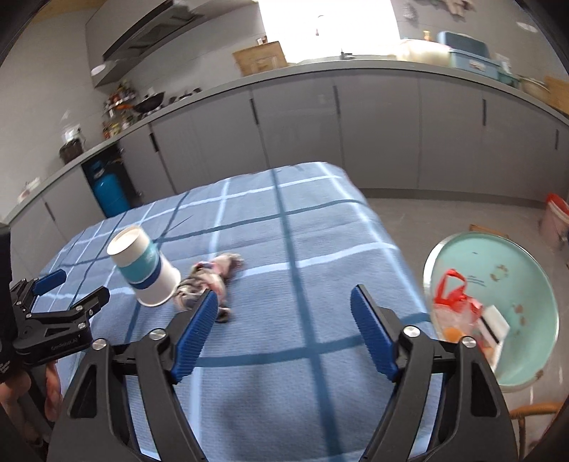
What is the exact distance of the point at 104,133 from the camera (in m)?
1.490

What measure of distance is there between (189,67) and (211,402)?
6.900 feet

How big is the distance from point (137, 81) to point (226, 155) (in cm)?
159.8

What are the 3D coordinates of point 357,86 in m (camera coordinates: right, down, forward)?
(0.341, -0.673, 0.823)

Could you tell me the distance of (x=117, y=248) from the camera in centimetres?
19.0

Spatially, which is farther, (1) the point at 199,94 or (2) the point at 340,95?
(1) the point at 199,94

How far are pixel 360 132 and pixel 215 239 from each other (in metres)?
0.954

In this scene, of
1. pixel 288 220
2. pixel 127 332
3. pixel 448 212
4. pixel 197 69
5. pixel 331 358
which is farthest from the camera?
pixel 197 69

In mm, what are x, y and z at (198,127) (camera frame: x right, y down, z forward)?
(-520, -629, 1151)

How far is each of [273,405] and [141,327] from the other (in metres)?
0.176

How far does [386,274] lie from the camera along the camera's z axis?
20.0cm

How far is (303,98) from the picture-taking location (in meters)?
0.929

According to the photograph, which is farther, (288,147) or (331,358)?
(288,147)

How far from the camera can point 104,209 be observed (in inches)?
53.44

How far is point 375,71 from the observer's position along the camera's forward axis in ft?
2.445

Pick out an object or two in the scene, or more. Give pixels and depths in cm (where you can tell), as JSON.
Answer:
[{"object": "pink bucket", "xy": [553, 220]}, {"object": "blue gas cylinder", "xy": [110, 195], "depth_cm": 138.9}, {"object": "mint-green bin", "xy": [527, 284]}]

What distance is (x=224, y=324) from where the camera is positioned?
0.195m

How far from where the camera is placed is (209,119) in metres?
1.106
